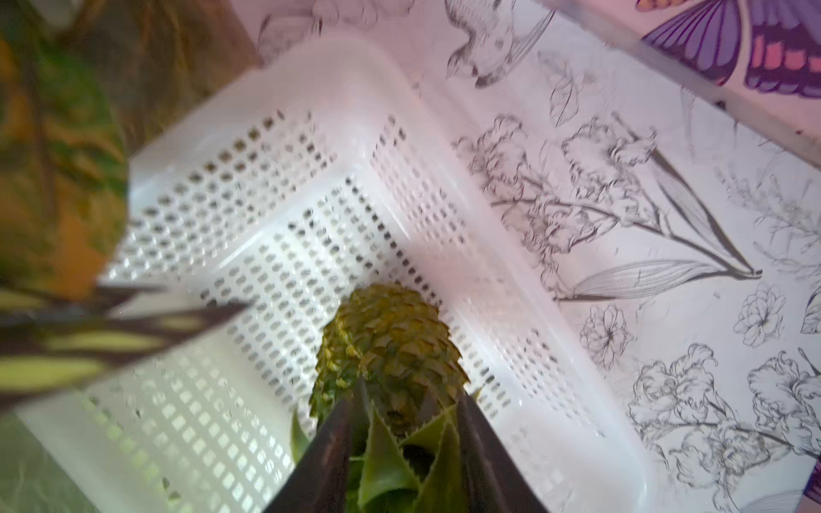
(1) lateral offset of the white basket seen at 306,193 from the gripper fingers, in millimeters?
Solution: Left by 86 mm
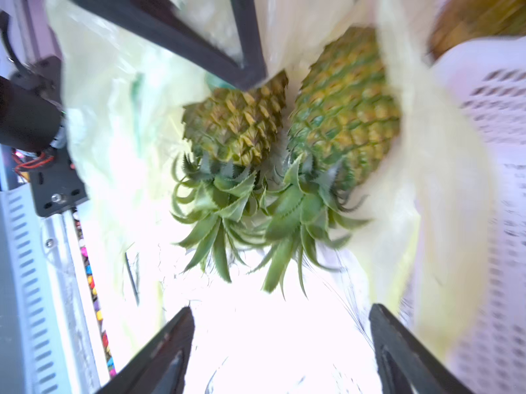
(2) lateral offset of the pineapple seen at 231,123 from the gripper fingers, in millimeters?
Solution: Left by 43 mm
